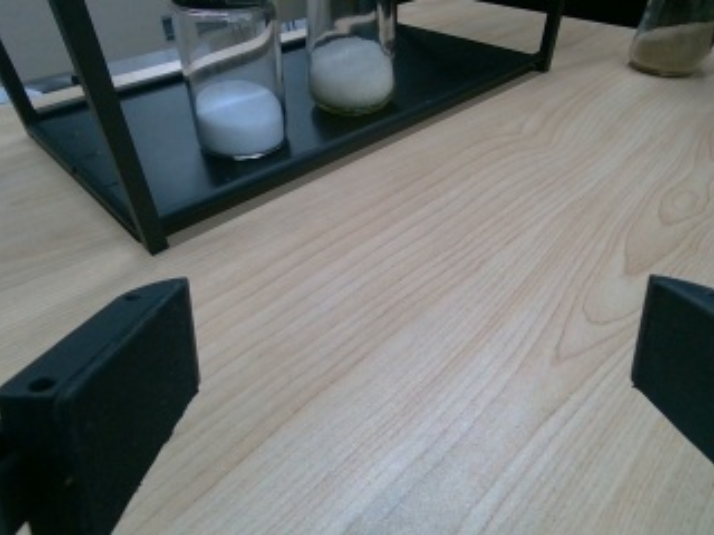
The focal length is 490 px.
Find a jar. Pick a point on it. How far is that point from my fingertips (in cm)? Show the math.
Where the fingertips would meet: at (405, 300), depth: about 11.4 cm
Jar: at (226, 27), depth: about 24.9 cm
Ahead = object depth - fingertip depth = 24.9 - 11.4 = 13.5 cm
Right of the fingertips: about -8.0 cm
Down from the fingertips: about -13.2 cm
Distance = sqrt(ahead^2 + right^2 + down^2) = sqrt(13.5^2 + (-8.0)^2 + (-13.2)^2) = 20.5 cm
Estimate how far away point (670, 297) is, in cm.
8.2
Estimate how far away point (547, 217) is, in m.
0.27
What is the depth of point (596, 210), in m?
0.27
